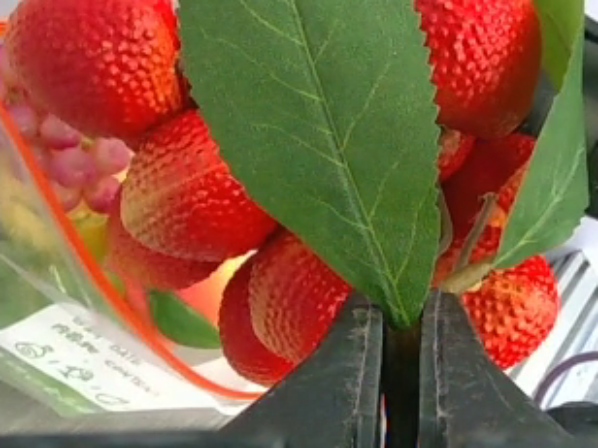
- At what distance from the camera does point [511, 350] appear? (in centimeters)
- 15.6 cm
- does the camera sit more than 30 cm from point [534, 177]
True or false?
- False
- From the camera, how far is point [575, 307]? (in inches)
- 28.4 in
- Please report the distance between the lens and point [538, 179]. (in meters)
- 0.138 m
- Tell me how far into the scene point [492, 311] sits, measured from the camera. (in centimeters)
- 15.3 cm
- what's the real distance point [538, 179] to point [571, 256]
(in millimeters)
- 658 mm
